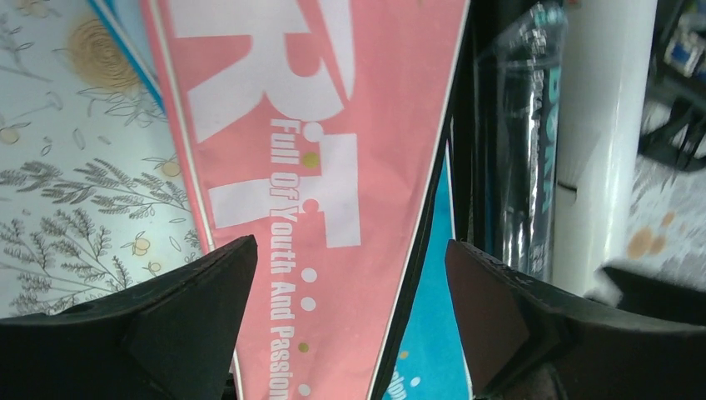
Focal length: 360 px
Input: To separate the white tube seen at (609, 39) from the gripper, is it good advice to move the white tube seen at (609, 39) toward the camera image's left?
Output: no
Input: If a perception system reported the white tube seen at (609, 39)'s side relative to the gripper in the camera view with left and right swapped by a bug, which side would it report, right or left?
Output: left
